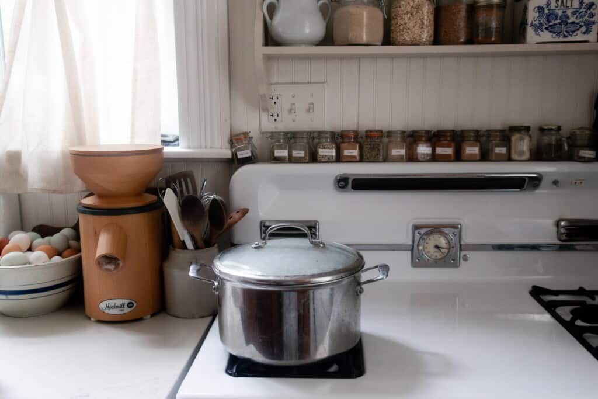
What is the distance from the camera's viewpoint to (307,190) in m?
1.27

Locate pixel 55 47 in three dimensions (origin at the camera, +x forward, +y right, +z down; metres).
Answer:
(1.26, -0.61, -0.38)

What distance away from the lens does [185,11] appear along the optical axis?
49.9 inches

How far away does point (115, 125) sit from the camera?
1.37 metres

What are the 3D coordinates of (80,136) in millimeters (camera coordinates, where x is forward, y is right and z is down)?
(1280, -555, -160)

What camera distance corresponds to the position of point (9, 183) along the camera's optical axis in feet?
4.31

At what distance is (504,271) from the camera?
1269 millimetres

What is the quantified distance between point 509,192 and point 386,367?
59 cm

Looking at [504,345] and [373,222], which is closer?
[504,345]

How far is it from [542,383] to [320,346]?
0.37m

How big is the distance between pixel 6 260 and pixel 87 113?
41cm

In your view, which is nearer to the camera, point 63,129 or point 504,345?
point 504,345

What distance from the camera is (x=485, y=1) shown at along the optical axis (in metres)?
1.16

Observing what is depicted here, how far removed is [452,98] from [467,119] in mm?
68

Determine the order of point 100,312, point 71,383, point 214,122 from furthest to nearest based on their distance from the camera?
point 214,122, point 100,312, point 71,383

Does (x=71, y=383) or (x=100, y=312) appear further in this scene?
(x=100, y=312)

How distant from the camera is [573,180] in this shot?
1226mm

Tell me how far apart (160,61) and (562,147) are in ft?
3.54

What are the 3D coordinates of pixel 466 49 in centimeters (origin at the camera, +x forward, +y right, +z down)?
(115, 39, -34)

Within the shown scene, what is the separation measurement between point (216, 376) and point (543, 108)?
1.05 m

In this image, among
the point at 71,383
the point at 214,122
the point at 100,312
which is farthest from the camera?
the point at 214,122

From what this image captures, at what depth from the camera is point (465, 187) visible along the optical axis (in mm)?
1228

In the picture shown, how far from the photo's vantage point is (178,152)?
1292 mm
